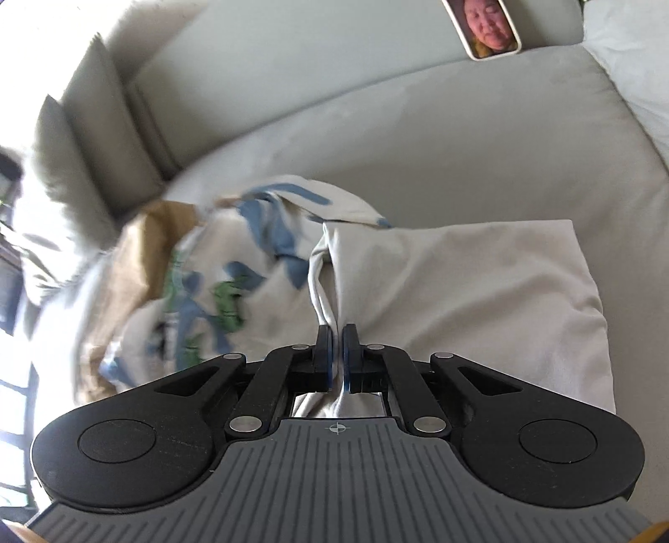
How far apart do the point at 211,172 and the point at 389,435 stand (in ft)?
1.873

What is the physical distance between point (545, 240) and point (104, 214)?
0.820 metres

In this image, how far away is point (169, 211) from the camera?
29.6cm

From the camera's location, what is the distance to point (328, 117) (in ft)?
1.325

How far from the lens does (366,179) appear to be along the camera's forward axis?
30.6 centimetres

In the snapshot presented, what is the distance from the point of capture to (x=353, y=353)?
10.0 centimetres

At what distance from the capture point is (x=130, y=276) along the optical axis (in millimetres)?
281

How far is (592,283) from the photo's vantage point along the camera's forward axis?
13.9 cm

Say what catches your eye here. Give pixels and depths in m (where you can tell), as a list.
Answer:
- white shirt [460, 292]
- sofa [418, 133]: 0.304 m

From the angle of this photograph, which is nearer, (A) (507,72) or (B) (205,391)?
(B) (205,391)

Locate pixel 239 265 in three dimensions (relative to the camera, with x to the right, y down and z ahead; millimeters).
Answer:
(-75, -2, 223)

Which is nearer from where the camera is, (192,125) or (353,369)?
(353,369)

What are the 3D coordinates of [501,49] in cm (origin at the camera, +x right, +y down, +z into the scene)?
(21.4, -29.0, 29.8)

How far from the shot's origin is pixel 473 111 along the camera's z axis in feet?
0.926

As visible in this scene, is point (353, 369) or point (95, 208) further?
point (95, 208)

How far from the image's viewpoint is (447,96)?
1.028ft

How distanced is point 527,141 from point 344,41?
323 mm

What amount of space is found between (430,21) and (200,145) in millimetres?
527
